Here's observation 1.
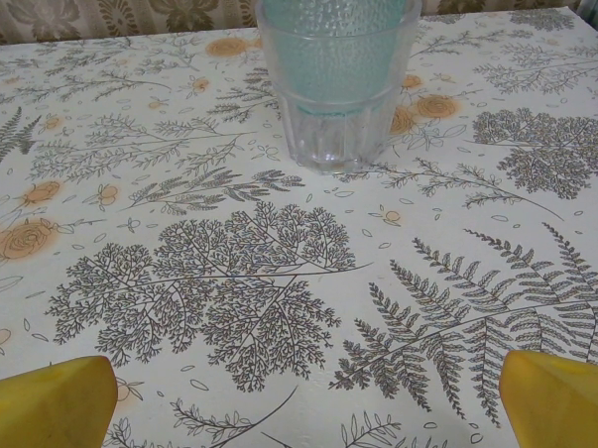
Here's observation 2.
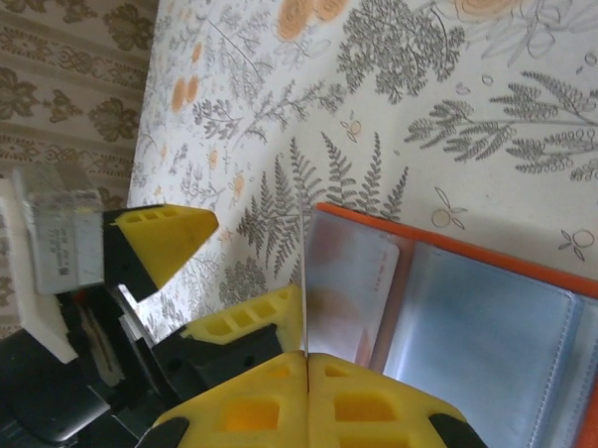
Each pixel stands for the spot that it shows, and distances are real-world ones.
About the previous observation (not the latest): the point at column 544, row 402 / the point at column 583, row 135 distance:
24.7 cm
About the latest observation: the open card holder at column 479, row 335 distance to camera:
13.6 cm
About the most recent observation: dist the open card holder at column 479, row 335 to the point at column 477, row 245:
3.5 cm
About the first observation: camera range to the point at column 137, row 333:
18.1 cm
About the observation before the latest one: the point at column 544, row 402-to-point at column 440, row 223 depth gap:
13.5 cm
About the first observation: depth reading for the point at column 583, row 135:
25.6 cm
